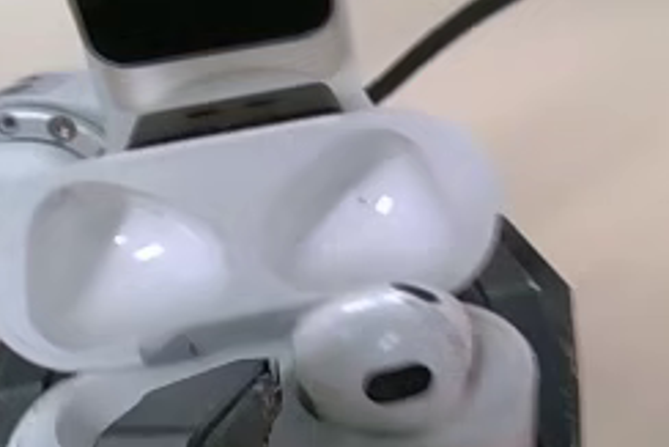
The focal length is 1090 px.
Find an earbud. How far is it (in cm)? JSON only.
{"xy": [382, 355], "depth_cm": 10.4}
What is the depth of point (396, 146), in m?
0.14
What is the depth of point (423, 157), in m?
0.14
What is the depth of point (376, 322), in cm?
10.4
